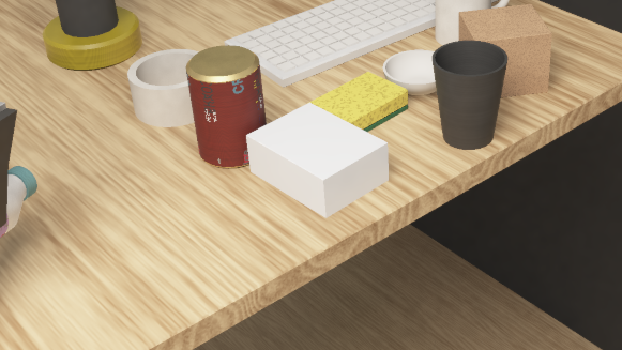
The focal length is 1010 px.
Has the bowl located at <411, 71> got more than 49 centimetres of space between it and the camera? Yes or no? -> yes
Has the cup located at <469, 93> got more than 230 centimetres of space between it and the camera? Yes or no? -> no
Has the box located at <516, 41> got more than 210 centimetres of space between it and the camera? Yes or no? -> no
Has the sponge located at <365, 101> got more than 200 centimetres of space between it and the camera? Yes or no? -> no
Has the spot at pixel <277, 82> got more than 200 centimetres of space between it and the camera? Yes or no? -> no
